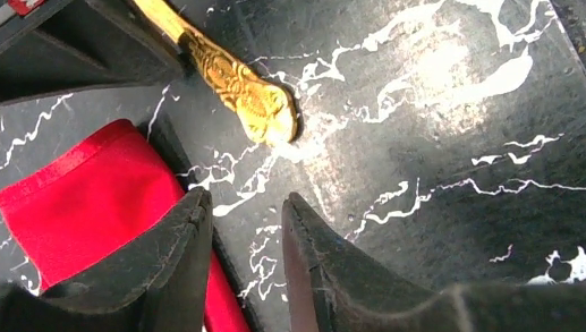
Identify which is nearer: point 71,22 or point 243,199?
point 71,22

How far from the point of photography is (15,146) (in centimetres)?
31.8

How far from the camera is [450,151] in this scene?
0.575 ft

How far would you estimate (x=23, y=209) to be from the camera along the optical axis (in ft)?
0.822

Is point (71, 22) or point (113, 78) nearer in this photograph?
point (71, 22)

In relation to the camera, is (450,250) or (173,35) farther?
(173,35)

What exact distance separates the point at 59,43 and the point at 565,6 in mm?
167

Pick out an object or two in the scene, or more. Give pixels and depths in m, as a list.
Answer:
- gold utensil (235, 86): 0.214 m

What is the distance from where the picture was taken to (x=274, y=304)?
0.736 ft

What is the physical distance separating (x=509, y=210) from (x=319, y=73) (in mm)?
85

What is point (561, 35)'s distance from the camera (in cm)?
15.3

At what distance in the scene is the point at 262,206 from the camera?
22.0cm

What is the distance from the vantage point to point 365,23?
0.602ft

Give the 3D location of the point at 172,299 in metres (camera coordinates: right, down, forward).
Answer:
(-0.020, 0.022, 0.081)

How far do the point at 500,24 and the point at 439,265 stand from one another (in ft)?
0.282

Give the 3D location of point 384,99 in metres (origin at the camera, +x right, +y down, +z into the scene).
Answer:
(0.034, -0.025, 0.184)

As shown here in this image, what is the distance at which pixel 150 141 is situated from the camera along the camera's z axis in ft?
0.821

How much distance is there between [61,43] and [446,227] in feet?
0.501
